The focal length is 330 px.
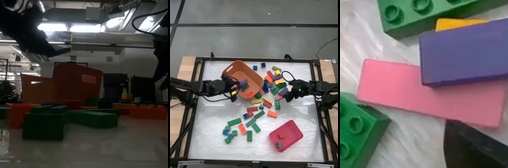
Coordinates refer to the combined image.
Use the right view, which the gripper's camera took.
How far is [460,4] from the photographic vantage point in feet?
0.54

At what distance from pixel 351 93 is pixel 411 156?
0.175 feet

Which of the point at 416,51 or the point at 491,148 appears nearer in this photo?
the point at 491,148

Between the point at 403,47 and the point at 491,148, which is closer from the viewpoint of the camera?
the point at 491,148

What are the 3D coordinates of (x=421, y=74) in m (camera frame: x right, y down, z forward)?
(-0.002, -0.004, 0.157)

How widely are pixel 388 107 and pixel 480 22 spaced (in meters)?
0.06

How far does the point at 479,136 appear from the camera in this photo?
96mm

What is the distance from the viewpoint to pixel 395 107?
0.575 ft

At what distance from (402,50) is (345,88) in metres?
0.04

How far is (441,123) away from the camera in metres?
0.18

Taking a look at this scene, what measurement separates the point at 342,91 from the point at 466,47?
0.287 feet

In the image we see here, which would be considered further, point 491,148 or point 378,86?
point 378,86

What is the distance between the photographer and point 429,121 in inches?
7.18

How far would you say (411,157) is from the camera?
18.4 centimetres

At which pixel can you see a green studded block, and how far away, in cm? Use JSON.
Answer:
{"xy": [352, 142], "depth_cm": 17.5}

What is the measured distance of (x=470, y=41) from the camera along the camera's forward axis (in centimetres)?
15.2

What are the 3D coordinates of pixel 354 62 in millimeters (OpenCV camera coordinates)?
(-43, -13, 201)

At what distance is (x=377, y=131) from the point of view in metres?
0.18
